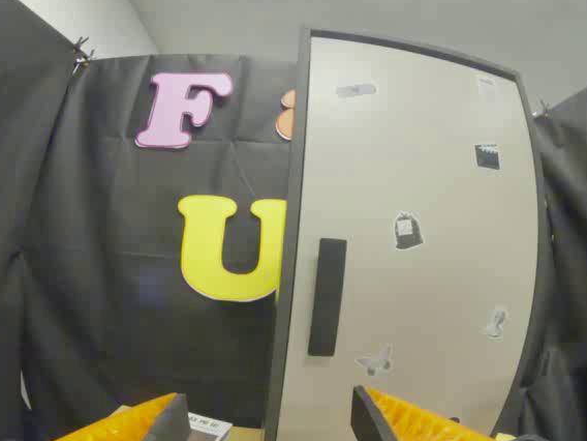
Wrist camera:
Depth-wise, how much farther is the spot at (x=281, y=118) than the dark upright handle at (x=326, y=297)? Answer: around 75.0 cm
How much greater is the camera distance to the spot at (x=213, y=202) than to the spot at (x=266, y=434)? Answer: around 62.5 cm
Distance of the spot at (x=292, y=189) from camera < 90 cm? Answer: yes
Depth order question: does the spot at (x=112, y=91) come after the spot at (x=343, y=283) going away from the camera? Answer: yes
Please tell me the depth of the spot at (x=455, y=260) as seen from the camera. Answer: around 41.1 cm
